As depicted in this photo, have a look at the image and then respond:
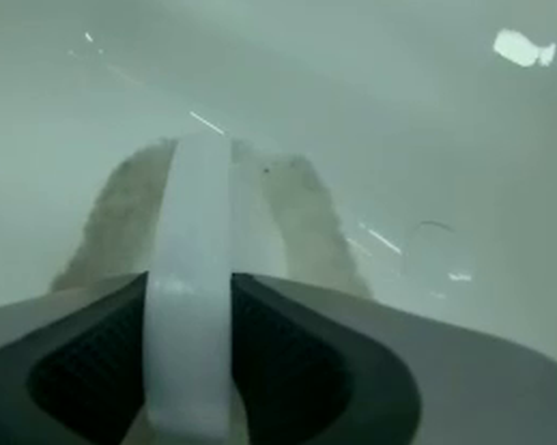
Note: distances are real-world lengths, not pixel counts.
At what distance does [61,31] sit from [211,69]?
0.561ft

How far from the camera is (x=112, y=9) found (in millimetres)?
249

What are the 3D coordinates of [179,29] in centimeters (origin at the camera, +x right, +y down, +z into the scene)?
(-8.9, -17.9, 25.8)

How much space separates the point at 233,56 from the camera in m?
0.260

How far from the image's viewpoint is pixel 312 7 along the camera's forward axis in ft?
0.810

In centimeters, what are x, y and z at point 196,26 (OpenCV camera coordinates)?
(-7.2, -17.9, 25.8)

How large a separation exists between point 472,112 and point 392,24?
96 millimetres

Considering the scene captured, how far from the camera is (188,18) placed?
0.257 meters

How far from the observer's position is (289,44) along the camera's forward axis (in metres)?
0.253

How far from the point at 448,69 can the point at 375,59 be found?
60 mm

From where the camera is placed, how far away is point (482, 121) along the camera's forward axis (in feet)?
0.784

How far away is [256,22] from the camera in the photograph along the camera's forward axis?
254 millimetres

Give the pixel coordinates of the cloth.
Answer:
(300, 209)

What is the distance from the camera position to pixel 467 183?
0.250 m

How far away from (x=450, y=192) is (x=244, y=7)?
237mm
